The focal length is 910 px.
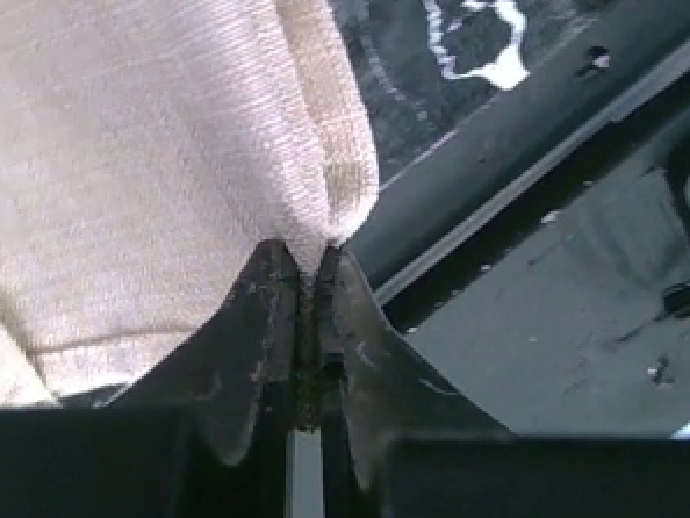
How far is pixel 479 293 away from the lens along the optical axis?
0.260m

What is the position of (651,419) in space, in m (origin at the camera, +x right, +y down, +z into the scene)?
(0.104, 0.053, 0.316)

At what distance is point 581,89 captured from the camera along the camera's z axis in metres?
0.260

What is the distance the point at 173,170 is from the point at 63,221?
28 millimetres

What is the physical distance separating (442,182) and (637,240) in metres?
0.070

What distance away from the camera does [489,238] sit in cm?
25.8

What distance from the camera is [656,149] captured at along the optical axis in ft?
0.847

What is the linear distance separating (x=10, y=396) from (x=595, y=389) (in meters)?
0.181

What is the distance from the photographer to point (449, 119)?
22.6cm

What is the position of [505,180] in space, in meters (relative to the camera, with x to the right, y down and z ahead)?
(0.046, -0.023, 0.259)

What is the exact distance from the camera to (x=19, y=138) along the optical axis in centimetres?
17.2

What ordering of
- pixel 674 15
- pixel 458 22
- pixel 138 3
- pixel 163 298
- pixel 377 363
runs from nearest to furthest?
pixel 377 363 < pixel 138 3 < pixel 163 298 < pixel 458 22 < pixel 674 15

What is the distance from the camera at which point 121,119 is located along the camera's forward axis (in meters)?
0.166

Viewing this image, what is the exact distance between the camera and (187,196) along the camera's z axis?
17.0cm

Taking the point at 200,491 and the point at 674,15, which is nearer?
the point at 200,491

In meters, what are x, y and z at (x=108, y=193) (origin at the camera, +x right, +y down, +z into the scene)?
(-0.046, -0.013, 0.177)

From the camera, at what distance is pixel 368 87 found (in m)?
0.212

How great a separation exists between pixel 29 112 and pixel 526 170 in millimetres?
145

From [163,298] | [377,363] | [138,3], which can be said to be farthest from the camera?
[163,298]

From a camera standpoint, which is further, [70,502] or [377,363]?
[377,363]

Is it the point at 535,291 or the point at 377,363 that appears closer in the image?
the point at 377,363

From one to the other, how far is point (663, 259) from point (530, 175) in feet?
0.176

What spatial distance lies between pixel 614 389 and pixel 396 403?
0.232 meters
